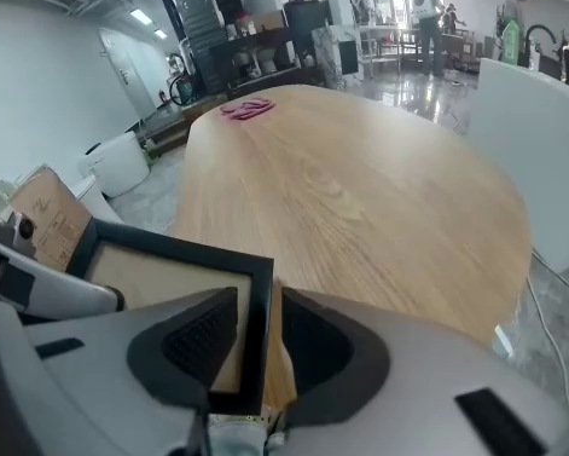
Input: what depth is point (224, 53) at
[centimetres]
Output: 122
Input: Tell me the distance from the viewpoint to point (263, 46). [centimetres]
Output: 131
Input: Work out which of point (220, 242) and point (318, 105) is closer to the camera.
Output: point (220, 242)
